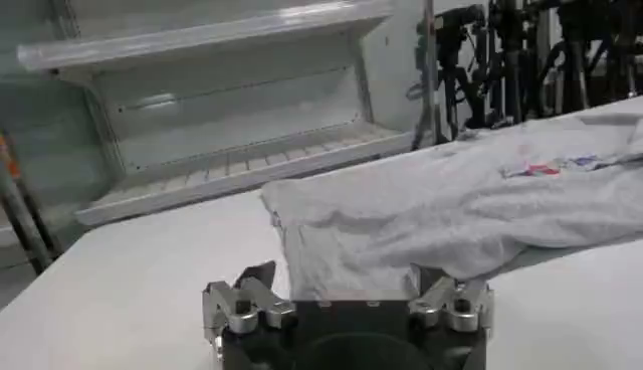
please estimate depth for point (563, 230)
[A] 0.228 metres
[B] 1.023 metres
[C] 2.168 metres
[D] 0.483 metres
[A]
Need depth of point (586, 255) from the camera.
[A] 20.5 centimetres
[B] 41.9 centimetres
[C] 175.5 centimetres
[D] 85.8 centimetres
[A]
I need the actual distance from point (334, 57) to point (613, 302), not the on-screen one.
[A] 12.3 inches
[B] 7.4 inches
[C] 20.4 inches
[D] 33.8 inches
[D]
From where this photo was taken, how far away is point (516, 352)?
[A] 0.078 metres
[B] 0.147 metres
[B]
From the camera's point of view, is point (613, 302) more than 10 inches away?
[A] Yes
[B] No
[B]
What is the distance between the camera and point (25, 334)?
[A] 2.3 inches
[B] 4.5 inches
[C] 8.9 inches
[C]
